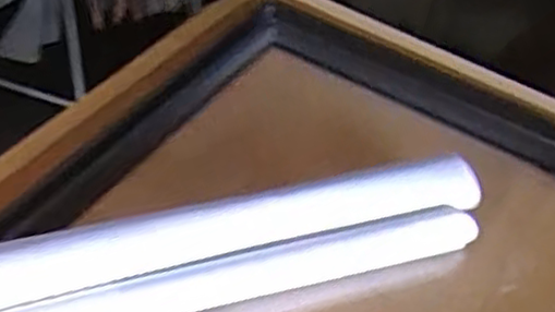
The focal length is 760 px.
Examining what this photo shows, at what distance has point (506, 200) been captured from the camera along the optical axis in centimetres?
170.1

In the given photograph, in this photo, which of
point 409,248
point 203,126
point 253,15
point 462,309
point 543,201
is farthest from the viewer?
point 462,309

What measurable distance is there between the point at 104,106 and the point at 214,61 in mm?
150

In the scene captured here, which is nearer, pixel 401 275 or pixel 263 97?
pixel 401 275

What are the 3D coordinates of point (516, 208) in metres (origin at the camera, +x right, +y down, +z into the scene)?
(0.530, 0.118, 1.695)

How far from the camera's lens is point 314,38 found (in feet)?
3.471

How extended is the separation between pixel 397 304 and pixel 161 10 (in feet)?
3.050

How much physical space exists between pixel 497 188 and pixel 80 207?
1.121 metres

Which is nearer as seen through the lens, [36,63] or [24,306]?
[24,306]

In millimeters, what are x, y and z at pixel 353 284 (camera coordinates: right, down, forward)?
(77, 129, 764)

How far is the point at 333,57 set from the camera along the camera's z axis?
3.392 feet

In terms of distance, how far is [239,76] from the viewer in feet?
3.171

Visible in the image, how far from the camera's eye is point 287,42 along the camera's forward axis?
104.9 centimetres

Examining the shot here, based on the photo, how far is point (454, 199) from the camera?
2.671 feet

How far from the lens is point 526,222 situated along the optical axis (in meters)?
1.718

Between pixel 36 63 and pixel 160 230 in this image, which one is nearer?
pixel 160 230

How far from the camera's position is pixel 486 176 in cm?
166.5

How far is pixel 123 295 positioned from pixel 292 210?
0.182 meters

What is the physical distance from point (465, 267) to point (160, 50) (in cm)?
111.5

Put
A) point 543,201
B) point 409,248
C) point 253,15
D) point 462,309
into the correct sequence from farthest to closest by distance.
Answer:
1. point 462,309
2. point 543,201
3. point 253,15
4. point 409,248

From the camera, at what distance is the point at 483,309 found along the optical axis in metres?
1.862

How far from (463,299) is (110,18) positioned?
1.078 meters

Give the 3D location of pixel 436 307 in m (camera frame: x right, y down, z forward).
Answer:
(0.399, 0.378, 1.902)
